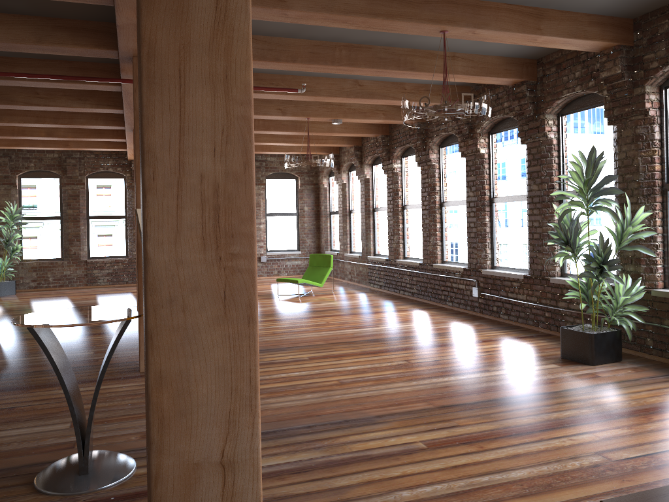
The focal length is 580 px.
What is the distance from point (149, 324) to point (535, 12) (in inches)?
201

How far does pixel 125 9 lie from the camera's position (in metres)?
4.43

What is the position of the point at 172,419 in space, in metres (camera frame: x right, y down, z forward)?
(-0.42, 0.50, 1.49)

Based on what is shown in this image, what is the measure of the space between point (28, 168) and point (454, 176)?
10008 millimetres

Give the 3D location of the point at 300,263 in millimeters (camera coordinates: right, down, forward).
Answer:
(-933, 1074, 15748)

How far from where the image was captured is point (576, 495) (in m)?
2.93

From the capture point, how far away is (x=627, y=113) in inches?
234

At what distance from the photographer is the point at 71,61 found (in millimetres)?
6795

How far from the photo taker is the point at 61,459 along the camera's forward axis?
339 centimetres

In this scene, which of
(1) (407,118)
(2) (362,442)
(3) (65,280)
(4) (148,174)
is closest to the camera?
(4) (148,174)

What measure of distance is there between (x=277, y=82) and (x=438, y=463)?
552cm

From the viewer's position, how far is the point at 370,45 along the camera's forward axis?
254 inches

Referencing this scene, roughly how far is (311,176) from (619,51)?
35.0 feet

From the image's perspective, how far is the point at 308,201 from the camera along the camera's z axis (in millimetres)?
15839

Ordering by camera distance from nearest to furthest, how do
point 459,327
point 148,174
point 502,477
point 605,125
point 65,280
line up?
point 148,174
point 502,477
point 605,125
point 459,327
point 65,280

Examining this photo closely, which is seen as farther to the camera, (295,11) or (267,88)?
(267,88)

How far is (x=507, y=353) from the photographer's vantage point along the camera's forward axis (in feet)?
19.9

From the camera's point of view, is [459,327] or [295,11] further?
[459,327]

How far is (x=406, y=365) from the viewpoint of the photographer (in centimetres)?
567

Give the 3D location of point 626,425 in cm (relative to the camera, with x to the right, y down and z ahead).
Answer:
(196, 136, 390)

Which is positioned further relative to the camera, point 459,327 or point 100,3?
point 459,327

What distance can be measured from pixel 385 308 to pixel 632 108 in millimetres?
5001

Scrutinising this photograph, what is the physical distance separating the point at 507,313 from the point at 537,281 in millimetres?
797
